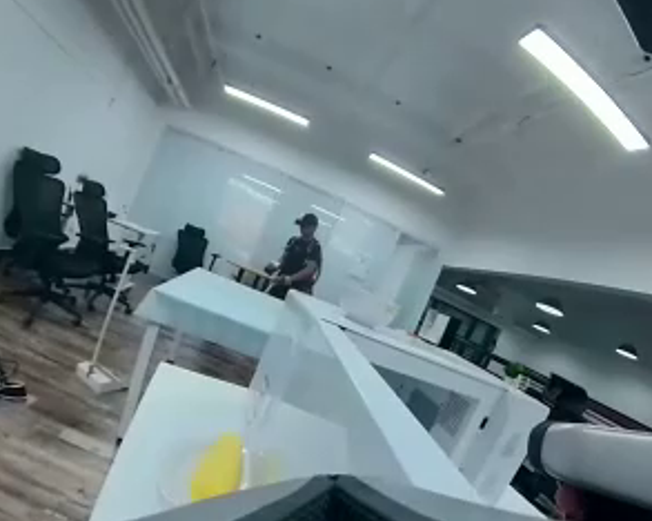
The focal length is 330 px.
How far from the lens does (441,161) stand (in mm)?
5355

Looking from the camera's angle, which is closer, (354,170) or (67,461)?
(67,461)

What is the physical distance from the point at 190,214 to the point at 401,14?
4.03 metres

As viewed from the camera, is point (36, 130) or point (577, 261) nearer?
point (36, 130)

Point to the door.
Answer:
[368, 399]

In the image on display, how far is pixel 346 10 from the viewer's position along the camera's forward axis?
3366 mm

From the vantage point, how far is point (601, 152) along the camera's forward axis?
3230 millimetres

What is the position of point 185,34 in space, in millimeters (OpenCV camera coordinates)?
(-1884, -3141, 4104)

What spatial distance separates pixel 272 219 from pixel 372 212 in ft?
5.69

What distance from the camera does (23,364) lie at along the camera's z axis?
1.45 m

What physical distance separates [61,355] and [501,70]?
4.61 metres

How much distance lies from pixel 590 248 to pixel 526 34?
275.7 cm

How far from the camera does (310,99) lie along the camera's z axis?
17.594 ft

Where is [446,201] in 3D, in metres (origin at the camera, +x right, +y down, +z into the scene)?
(2.174, -1.110, 5.975)

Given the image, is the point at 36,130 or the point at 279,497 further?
the point at 36,130

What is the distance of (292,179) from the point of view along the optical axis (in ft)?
18.50

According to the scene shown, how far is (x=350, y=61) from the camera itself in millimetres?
4255

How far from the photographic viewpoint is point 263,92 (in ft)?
16.99
